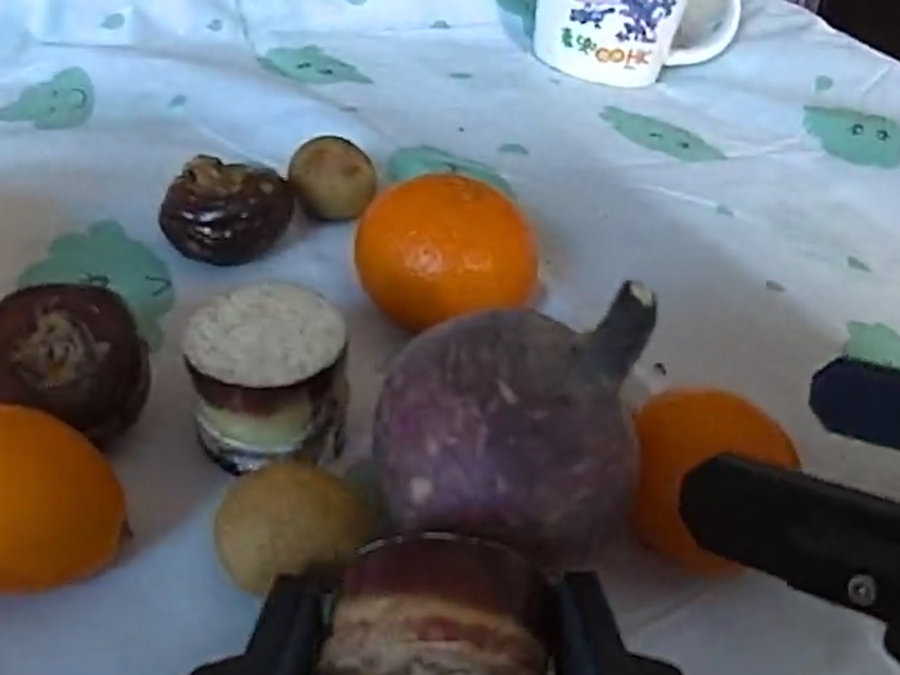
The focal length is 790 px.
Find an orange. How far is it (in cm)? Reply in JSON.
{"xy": [446, 247], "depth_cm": 18.8}
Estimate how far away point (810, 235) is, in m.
0.29
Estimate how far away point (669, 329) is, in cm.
21.9
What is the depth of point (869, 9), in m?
1.57
